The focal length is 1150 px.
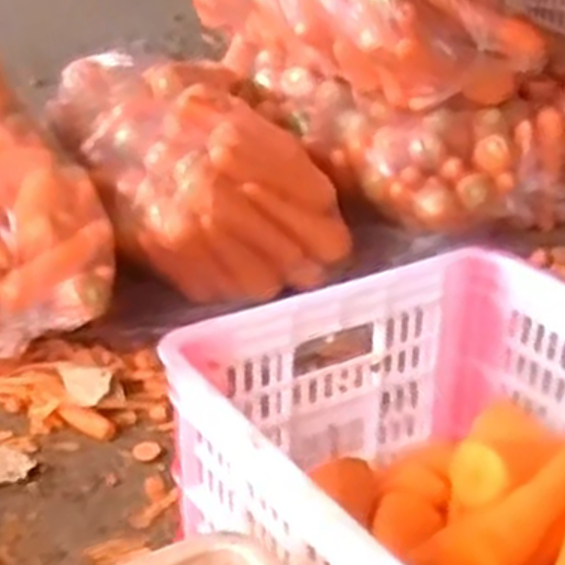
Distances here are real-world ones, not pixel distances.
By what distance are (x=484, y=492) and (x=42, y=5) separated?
1.913m

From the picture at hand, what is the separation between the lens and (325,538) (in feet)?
2.322

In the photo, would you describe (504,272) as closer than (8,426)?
Yes

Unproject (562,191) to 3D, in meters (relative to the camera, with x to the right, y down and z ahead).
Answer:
(0.388, -0.126, 1.609)

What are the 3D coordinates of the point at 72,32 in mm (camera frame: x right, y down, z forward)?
(-423, -504, 2332)

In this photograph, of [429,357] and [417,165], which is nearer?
[429,357]

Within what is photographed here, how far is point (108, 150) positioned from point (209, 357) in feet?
2.215

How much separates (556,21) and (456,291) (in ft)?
3.345

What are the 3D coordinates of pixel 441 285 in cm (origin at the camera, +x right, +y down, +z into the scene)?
(13.9, 0.3, 101.1)

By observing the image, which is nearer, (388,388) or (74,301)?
(388,388)

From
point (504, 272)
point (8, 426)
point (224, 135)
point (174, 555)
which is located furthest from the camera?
point (224, 135)

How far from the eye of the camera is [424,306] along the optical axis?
101.1cm

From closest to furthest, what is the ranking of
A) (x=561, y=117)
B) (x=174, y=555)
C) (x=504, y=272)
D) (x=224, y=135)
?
1. (x=174, y=555)
2. (x=504, y=272)
3. (x=224, y=135)
4. (x=561, y=117)

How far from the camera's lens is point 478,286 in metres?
1.026

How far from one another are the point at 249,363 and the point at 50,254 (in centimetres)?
41.8

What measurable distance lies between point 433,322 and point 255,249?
0.428 meters

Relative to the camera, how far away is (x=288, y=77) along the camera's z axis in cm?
166.3

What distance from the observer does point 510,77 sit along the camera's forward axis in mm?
1517

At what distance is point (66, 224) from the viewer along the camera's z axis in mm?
1285

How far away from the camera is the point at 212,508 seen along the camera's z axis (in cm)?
87.6

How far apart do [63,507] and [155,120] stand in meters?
0.539

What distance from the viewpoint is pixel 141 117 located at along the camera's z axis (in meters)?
1.460

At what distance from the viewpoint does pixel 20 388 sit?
1.292 m
